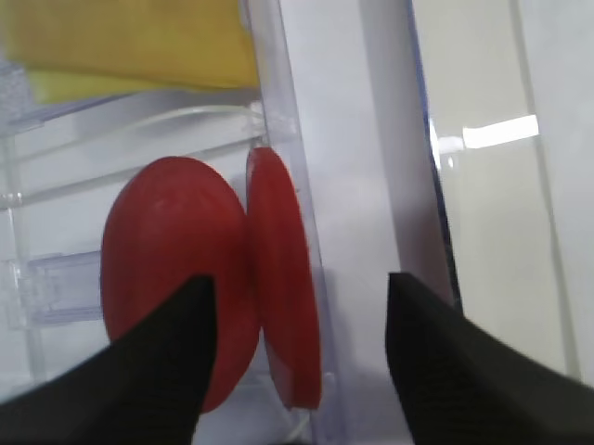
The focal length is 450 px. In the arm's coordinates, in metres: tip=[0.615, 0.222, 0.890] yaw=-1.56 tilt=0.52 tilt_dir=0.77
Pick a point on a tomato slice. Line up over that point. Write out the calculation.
Tomato slice: at (285, 297)
Where the gripper would land: (302, 306)
Gap right in the picture ≈ -0.004 m
Gap up in the picture ≈ 0.002 m
Picture right, in the arm's axes = (cos(yaw), sin(yaw)) = (cos(-1.56), sin(-1.56)) = (0.011, -1.000)
Picture up, in the arm's axes = (-sin(yaw), cos(yaw)) = (1.000, 0.011)
Move = gap right × picture right + gap up × picture up = -0.004 × (0.011, -1.000) + 0.002 × (1.000, 0.011) = (0.002, 0.004) m
New position = tip + move = (0.615, 0.222) + (0.002, 0.004) = (0.617, 0.226) m
Distance to move = √(0.002² + 0.004²) = 0.004 m
Lined up to begin with (within 0.02 m)? 0.004 < 0.02, so yes
